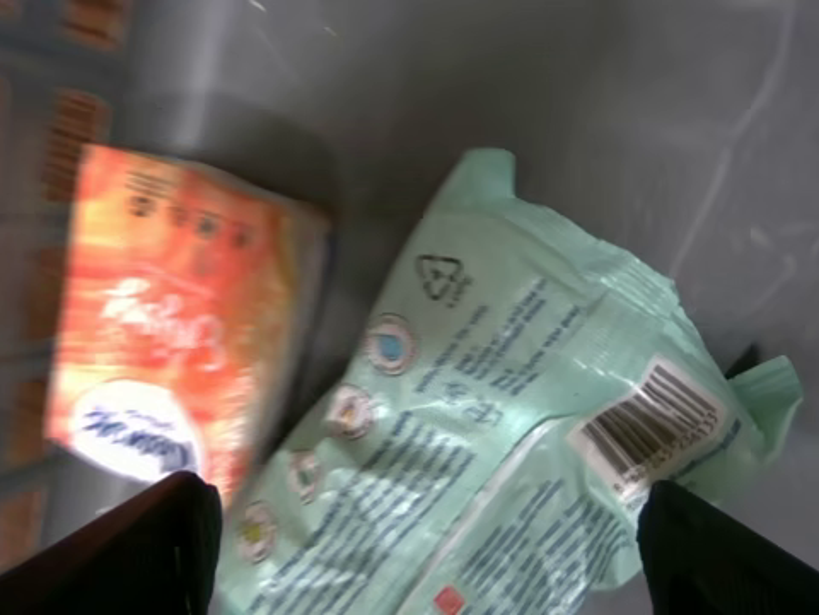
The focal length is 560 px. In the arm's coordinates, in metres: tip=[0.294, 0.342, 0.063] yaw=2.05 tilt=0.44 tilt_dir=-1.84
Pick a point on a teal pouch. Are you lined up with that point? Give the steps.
Teal pouch: pixel (534, 395)
Where the gripper would land: (451, 460)
Error right in the image: about 0.017 m
Error up in the image: about 0.015 m
Image right, in the arm's axes = (cos(yaw), sin(yaw)) = (cos(2.05), sin(2.05)) = (-0.461, 0.887)
Image up, in the arm's axes = (-sin(yaw), cos(yaw)) = (-0.887, -0.461)
Move = error right * image right + error up * image up = 0.017 * (-0.461, 0.887) + 0.015 * (-0.887, -0.461) = (-0.021, 0.008) m
New position = tip + move = (0.294, 0.342) + (-0.021, 0.008) = (0.273, 0.350) m
Distance to move = sqrt((-0.021)^2 + 0.008^2) = 0.022 m
Lined up (within 0.02 m)? 0.022 >= 0.02, so no
